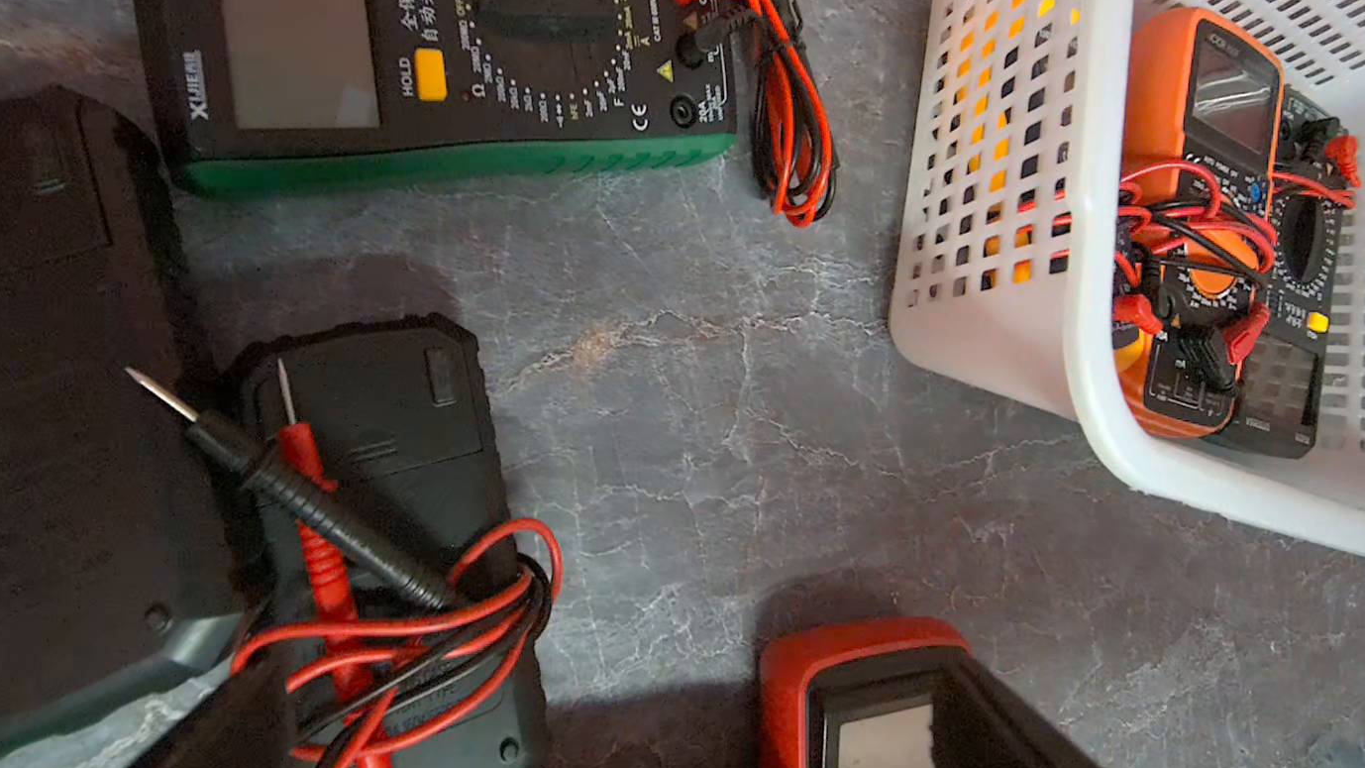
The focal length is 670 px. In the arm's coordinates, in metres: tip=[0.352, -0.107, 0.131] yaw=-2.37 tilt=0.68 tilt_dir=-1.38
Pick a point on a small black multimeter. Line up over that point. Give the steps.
Small black multimeter: pixel (393, 446)
Where the gripper would land: (477, 556)
Offset right in the picture ≈ -0.021 m
Offset up in the picture ≈ 0.026 m
Picture right, in the arm's axes = (cos(yaw), sin(yaw)) = (cos(-2.37), sin(-2.37)) = (-0.717, -0.697)
Picture up, in the arm's axes = (-sin(yaw), cos(yaw)) = (0.697, -0.717)
Move = offset right × picture right + offset up × picture up = -0.021 × (-0.717, -0.697) + 0.026 × (0.697, -0.717) = (0.033, -0.004) m
New position = tip + move = (0.352, -0.107) + (0.033, -0.004) = (0.385, -0.111) m
Length of the move = √(0.033² + (-0.004)²) = 0.033 m
Lined up before moving (within 0.02 m)? 0.033 ≥ 0.02, so no
